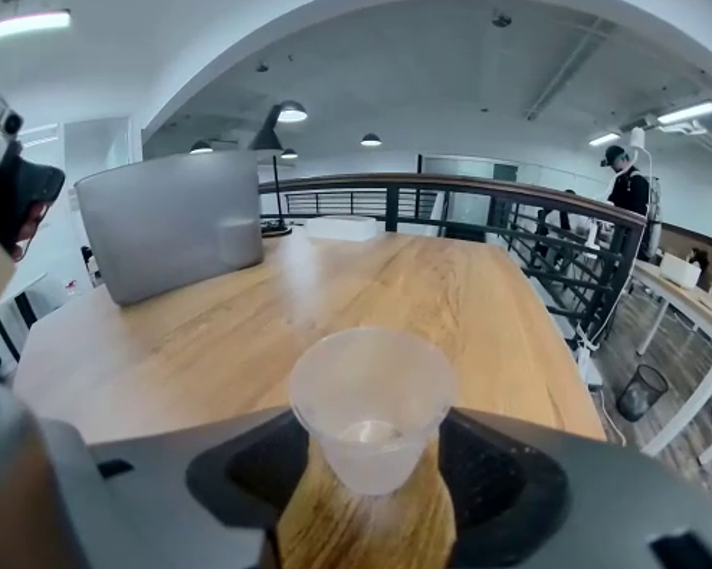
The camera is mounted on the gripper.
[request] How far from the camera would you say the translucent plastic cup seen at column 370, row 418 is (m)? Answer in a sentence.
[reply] Looking through the camera, the translucent plastic cup seen at column 370, row 418 is about 0.107 metres away.
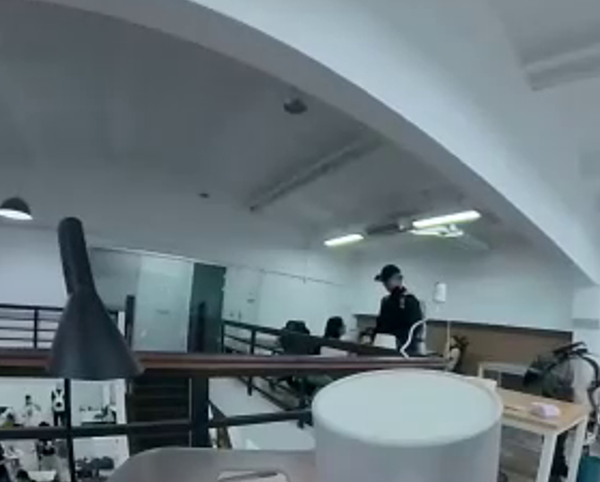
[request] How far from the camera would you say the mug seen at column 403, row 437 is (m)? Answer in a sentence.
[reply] Looking through the camera, the mug seen at column 403, row 437 is about 0.086 metres away.
